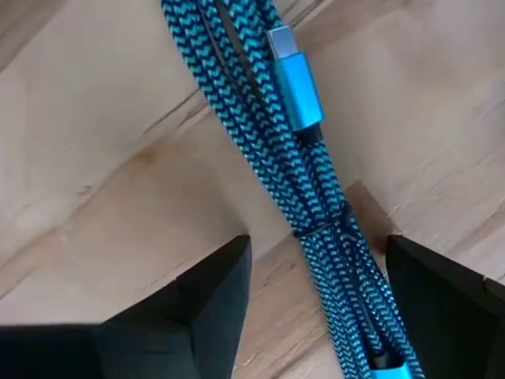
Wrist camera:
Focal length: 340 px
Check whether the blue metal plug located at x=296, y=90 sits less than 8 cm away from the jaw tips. yes
